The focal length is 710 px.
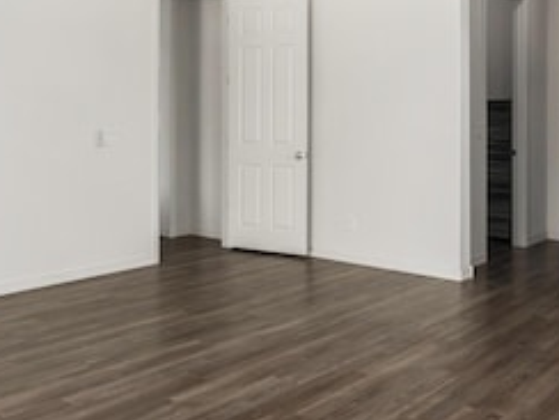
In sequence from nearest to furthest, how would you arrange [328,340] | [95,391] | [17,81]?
[95,391]
[328,340]
[17,81]

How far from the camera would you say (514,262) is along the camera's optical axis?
6067 mm

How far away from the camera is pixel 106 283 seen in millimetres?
5466

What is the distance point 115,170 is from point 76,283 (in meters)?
0.91

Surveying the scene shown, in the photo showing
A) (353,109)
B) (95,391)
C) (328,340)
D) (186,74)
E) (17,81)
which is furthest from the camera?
(186,74)

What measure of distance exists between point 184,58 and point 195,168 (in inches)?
46.2

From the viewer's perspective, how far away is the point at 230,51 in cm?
656

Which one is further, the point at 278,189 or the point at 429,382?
the point at 278,189

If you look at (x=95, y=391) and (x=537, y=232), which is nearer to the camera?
(x=95, y=391)

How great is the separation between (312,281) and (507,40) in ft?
10.2

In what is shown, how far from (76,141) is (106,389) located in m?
2.52

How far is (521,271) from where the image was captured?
5720 mm

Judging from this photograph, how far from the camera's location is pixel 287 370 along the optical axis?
11.9 feet

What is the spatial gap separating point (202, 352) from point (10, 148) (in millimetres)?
2221

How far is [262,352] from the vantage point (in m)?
3.89

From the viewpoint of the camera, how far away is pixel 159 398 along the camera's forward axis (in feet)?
10.9

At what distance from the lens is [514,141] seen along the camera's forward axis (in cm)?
656

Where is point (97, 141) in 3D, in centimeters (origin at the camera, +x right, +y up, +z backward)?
(-143, 56, -555)

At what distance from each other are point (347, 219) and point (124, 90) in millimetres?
2155

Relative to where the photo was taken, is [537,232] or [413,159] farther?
[537,232]

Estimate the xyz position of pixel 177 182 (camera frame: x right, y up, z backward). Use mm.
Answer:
(-1070, 315, -7487)

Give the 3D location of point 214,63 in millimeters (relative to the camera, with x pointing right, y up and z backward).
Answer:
(-671, 1523, -7149)

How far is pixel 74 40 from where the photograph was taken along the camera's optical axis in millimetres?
5298
